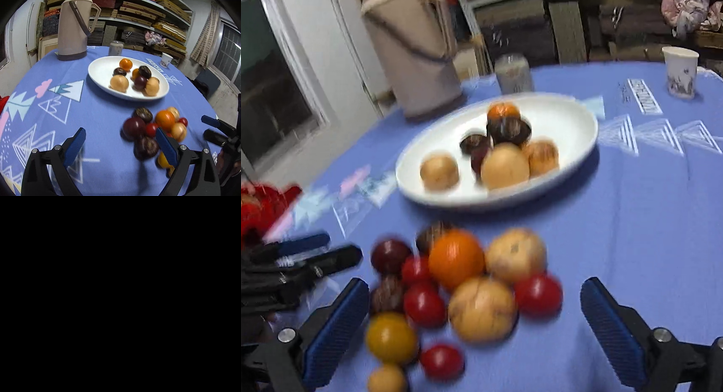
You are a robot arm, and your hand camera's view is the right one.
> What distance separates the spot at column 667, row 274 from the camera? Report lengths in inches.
5.8 inches
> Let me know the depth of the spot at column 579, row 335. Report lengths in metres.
0.140 metres
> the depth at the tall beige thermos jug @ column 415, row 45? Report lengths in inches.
17.0 inches
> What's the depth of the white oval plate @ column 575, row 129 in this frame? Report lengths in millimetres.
306 millimetres
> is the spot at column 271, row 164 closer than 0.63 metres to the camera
no
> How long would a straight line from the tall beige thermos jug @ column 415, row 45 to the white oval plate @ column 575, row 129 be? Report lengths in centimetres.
34.7 centimetres
